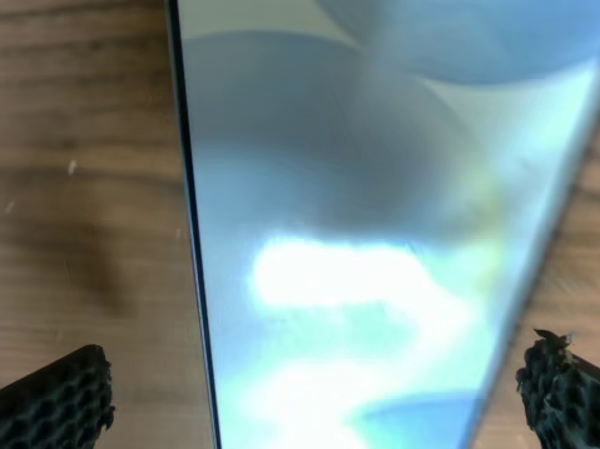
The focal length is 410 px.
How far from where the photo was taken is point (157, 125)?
8.4 centimetres

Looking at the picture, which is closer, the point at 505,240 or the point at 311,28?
the point at 311,28

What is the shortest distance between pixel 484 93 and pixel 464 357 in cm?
7.3

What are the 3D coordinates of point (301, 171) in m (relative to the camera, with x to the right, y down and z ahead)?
(0.000, -0.011, 0.088)

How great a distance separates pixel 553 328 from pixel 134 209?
11.2cm

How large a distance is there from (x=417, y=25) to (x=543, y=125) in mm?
34

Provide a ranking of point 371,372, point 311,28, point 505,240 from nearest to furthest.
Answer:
point 311,28 → point 505,240 → point 371,372

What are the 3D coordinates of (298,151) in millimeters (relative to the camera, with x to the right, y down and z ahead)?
(0, -15, 86)

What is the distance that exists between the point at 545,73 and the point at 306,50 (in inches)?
1.83

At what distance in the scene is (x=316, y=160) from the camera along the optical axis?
0.087 metres

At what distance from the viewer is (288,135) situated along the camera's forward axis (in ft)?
0.276

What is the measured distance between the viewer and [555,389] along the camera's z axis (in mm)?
84

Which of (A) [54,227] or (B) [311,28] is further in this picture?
(A) [54,227]

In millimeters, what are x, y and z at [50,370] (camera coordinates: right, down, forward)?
(-46, 27, 75)

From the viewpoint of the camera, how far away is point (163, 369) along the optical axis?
0.119 metres

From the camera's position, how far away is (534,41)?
7.5 centimetres

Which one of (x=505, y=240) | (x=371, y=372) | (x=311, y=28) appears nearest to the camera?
(x=311, y=28)

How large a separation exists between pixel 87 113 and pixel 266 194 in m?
0.040

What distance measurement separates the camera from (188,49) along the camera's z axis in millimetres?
77

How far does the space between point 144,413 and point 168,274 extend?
0.186 feet

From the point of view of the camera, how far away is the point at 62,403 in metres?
0.075

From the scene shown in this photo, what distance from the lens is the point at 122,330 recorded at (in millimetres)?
111

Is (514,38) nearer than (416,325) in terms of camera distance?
Yes
